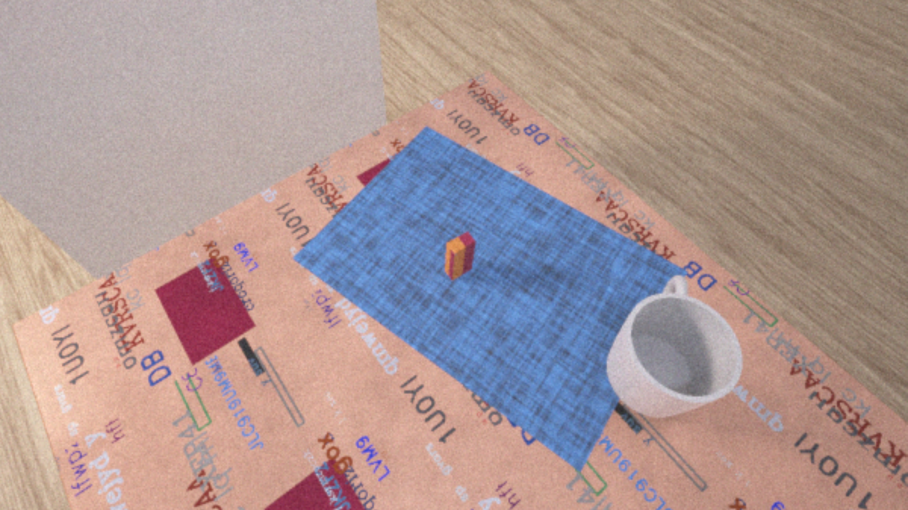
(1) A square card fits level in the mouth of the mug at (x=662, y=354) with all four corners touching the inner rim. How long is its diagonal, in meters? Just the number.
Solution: 0.081
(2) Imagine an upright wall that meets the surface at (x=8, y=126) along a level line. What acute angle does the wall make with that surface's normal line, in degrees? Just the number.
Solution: 90
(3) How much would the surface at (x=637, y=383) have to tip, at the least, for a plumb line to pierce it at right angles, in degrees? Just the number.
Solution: 87
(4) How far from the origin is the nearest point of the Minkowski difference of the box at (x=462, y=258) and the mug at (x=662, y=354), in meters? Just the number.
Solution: 0.146
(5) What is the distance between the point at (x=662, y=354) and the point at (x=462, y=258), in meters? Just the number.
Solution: 0.204
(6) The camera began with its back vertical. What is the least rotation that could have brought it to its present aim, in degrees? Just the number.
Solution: 61
